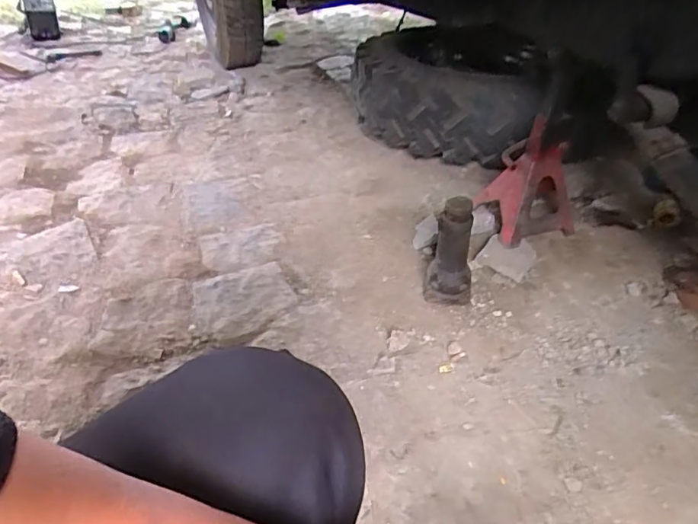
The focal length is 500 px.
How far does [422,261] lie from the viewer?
1050 mm

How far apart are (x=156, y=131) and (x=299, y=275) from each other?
0.785 meters

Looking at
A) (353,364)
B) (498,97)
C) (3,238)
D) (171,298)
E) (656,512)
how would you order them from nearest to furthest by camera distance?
(656,512) < (353,364) < (171,298) < (3,238) < (498,97)

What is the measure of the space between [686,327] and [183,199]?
1.061 meters

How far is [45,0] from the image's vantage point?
78.12 inches

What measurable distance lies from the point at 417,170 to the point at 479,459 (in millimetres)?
820

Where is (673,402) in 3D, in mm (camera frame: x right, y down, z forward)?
(482, 209, 746)

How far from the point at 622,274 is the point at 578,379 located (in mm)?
271

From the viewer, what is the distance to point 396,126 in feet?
4.259

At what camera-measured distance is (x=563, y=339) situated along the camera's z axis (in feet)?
2.796

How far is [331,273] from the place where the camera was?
1.005 metres

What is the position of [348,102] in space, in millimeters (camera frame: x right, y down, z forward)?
(-1, -531, 1672)

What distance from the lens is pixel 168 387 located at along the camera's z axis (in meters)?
0.274

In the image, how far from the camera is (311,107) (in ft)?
5.345

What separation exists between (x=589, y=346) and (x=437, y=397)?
0.908 ft

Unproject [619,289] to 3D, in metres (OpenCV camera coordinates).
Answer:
(0.492, 0.049, 0.916)

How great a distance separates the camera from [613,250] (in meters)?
1.002

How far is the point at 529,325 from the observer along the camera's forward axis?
2.925 ft

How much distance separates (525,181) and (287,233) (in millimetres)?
506

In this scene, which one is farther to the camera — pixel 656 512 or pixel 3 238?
pixel 3 238

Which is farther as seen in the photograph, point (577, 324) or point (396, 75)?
point (396, 75)

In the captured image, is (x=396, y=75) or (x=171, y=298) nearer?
(x=171, y=298)

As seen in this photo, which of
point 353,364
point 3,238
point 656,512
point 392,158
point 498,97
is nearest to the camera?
point 656,512
